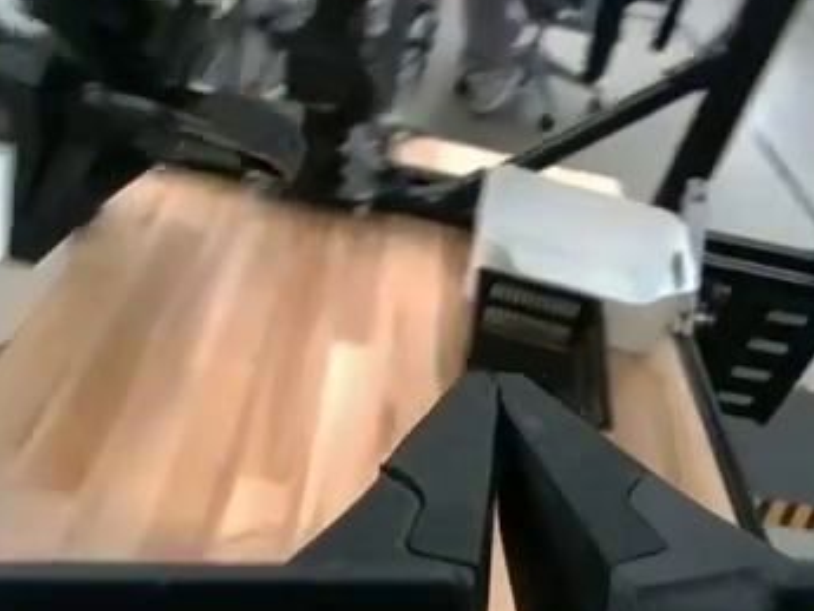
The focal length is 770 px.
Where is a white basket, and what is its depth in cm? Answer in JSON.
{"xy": [579, 239], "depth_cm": 72.4}
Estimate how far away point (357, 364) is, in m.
0.61
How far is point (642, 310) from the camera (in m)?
0.67
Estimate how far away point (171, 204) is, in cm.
72.4
